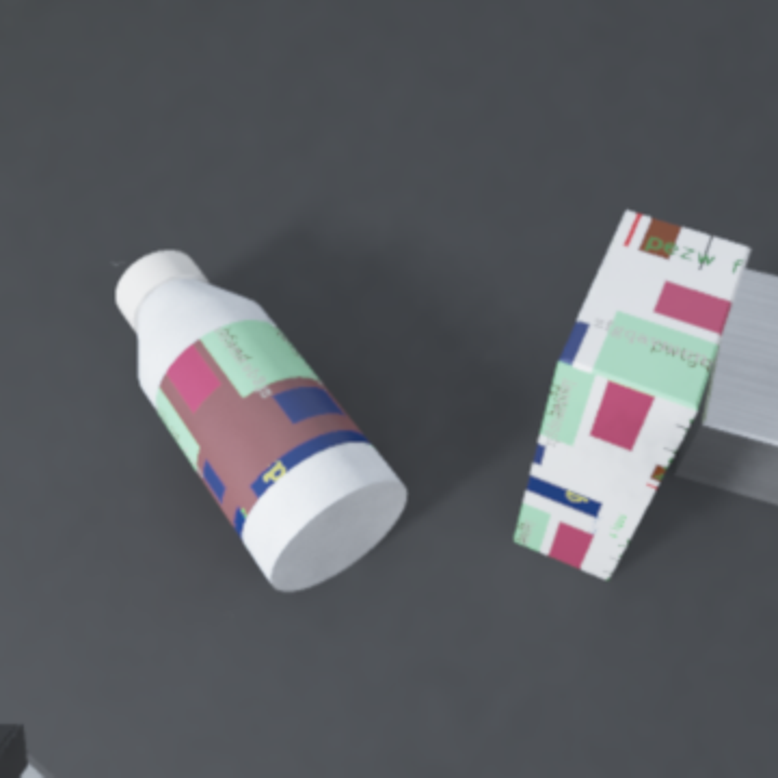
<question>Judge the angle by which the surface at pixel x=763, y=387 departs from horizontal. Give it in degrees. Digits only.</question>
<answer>0</answer>
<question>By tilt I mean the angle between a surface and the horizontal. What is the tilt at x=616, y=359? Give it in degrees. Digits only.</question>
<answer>0</answer>
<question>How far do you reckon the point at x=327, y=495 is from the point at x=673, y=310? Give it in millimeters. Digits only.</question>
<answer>99</answer>
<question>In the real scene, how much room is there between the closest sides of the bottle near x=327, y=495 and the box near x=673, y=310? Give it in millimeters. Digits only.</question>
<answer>34</answer>
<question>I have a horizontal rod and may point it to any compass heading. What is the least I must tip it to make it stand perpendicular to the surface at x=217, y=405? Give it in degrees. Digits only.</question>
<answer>63</answer>
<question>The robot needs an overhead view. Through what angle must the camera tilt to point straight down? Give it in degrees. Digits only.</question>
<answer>33</answer>
